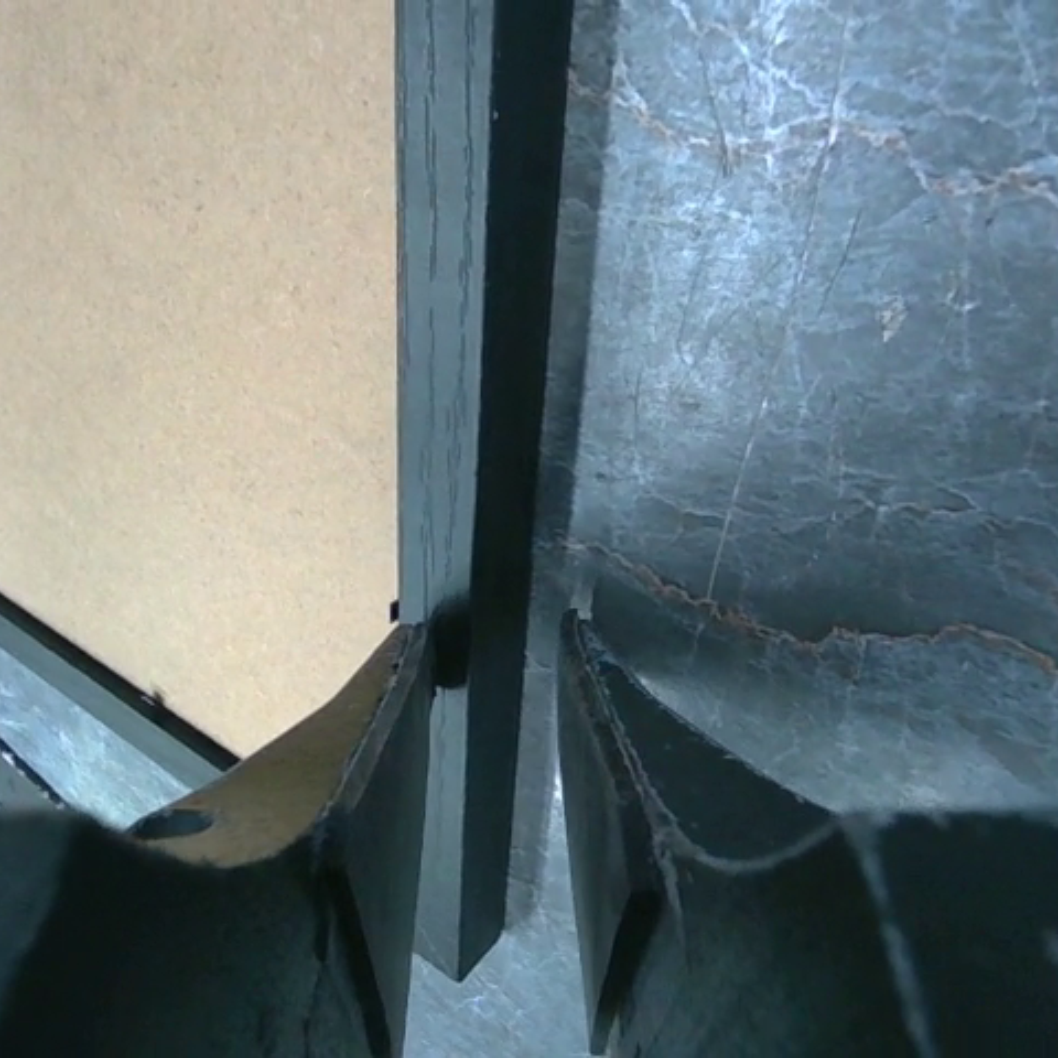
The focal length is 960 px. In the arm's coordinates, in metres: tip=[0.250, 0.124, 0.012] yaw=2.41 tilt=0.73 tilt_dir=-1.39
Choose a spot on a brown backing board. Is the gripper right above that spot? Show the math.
Brown backing board: pixel (5, 221)
Spot straight below the gripper: (495, 638)
Error right in the picture ~ -0.122 m
Error up in the picture ~ 0.052 m
Picture right, in the arm's axes = (cos(yaw), sin(yaw)) = (cos(2.41), sin(2.41)) = (-0.744, 0.668)
Picture up, in the arm's axes = (-sin(yaw), cos(yaw)) = (-0.668, -0.744)
Move = error right * picture right + error up * picture up = -0.122 * (-0.744, 0.668) + 0.052 * (-0.668, -0.744) = (0.056, -0.120) m
New position = tip + move = (0.250, 0.124) + (0.056, -0.120) = (0.306, 0.004) m
Distance to move = sqrt(0.056**2 + (-0.120)**2) = 0.132 m
Lined up (within 0.02 m)? 0.132 >= 0.02, so no
